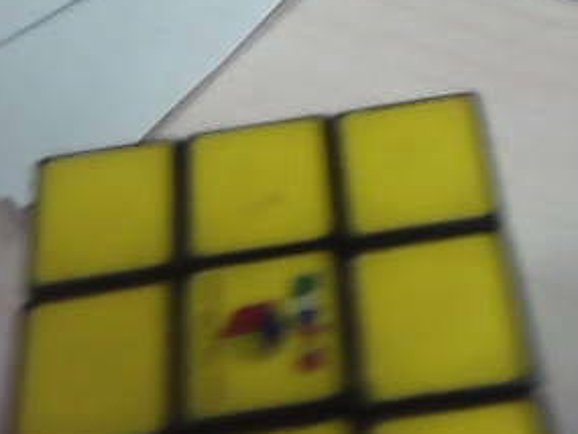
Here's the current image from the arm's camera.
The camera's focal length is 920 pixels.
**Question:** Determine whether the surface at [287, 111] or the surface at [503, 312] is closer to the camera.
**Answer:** The surface at [503, 312] is the nearer one.

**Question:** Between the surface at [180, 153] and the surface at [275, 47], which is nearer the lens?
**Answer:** Closer: the surface at [180, 153]

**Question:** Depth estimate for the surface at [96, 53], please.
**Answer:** Depth: 19.9 cm.

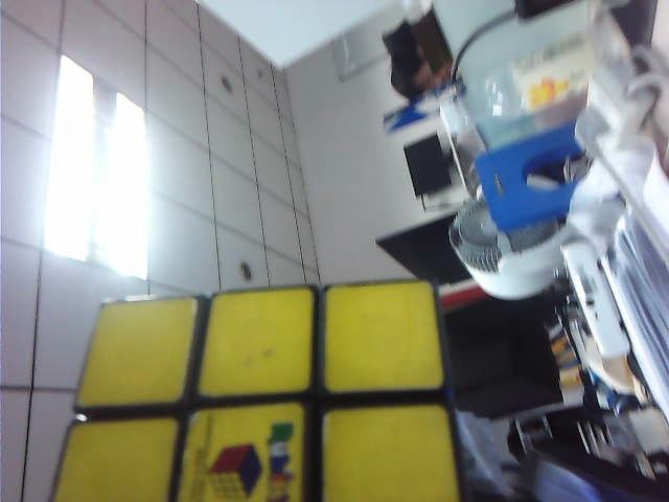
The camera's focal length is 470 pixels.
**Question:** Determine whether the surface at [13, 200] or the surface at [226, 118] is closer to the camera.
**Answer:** The surface at [13, 200] is the nearer one.

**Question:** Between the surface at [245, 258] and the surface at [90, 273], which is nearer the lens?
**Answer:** Closer: the surface at [90, 273]

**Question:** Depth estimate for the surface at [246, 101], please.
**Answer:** Depth: 412.9 cm.

